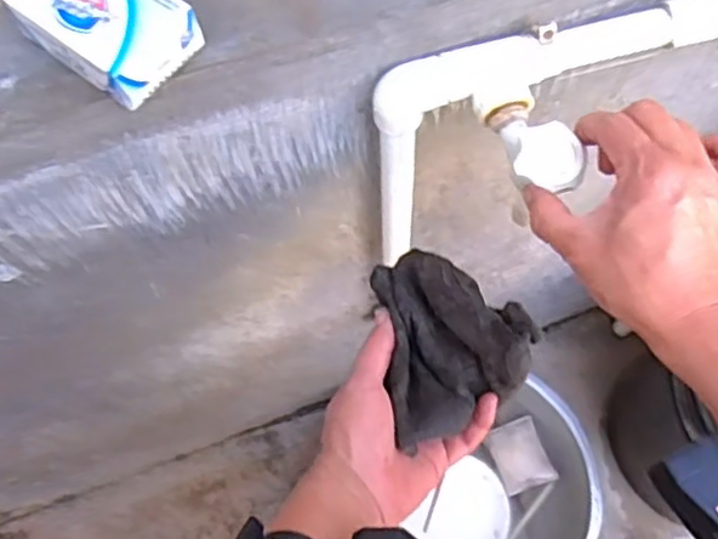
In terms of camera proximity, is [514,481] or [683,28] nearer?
[683,28]

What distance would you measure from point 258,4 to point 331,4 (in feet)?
0.152

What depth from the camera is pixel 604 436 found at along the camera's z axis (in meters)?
1.319

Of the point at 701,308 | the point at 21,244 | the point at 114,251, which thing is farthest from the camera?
the point at 114,251

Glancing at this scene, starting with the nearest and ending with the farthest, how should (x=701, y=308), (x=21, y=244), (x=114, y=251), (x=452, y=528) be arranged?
(x=701, y=308) < (x=21, y=244) < (x=114, y=251) < (x=452, y=528)

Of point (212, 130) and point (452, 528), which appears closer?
point (212, 130)

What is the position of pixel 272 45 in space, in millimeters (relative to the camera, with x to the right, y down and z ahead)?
(-53, -138, 468)

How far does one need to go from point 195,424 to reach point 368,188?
0.651 m

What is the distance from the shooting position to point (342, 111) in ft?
1.812

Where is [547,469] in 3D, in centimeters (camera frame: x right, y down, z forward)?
(30.1, 31.7, 127.6)

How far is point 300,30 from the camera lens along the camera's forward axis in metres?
0.473

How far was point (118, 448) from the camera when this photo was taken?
1.213 meters

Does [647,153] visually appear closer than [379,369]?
Yes

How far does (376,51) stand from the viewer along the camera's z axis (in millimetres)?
502

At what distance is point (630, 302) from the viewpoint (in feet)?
1.321

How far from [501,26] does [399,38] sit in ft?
0.258

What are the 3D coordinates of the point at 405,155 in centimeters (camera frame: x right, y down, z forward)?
(3.6, -8.7, 58.9)

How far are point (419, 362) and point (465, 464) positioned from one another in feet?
2.632

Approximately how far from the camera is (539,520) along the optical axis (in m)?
1.261

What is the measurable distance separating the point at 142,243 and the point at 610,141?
1.245 feet

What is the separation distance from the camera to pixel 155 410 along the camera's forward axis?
1081 millimetres

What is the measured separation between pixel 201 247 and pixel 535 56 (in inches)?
12.72

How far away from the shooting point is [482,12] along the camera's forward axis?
1.650 ft
